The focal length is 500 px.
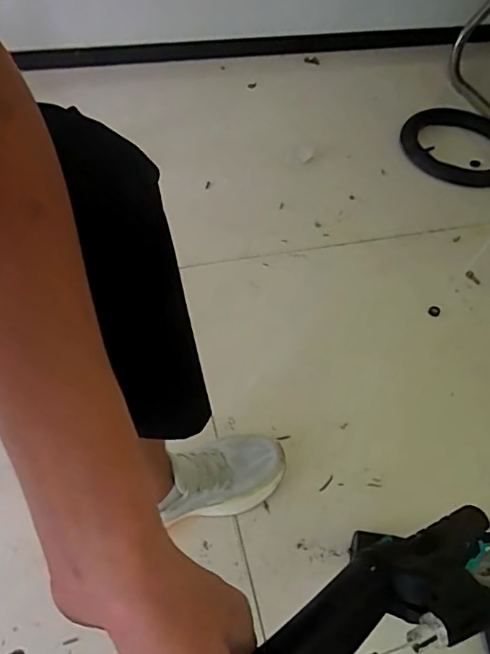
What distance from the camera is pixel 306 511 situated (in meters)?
0.68

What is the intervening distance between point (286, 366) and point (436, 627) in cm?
63.6

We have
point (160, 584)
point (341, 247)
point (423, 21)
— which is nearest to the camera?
point (160, 584)

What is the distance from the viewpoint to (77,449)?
0.675 ft

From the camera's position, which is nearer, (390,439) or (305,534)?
(305,534)

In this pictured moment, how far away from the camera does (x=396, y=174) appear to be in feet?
3.79

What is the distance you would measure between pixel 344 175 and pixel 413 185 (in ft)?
0.52

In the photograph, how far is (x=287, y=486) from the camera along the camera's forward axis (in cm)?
70.3

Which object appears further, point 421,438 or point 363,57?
point 363,57

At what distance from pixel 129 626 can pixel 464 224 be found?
1077 millimetres

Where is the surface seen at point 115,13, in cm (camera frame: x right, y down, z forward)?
(-28.7, -69.8, 116.8)

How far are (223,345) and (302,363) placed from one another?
137 mm

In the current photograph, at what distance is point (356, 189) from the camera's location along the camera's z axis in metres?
1.09

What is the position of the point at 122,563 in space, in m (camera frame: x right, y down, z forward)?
(-0.048, 0.092, 0.194)

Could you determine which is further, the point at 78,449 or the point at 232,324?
the point at 232,324

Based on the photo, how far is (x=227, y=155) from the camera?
116.4 cm

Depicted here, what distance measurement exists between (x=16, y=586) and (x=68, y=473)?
0.55 m

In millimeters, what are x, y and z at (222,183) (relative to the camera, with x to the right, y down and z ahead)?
(-48, -314, 1122)

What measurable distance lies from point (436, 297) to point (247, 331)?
14.82 inches

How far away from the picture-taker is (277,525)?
0.67 metres

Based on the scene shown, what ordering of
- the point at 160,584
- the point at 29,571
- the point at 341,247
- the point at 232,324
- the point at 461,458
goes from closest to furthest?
the point at 160,584, the point at 29,571, the point at 461,458, the point at 232,324, the point at 341,247

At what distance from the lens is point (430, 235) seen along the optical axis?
104.2 centimetres

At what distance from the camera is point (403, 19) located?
4.670 feet
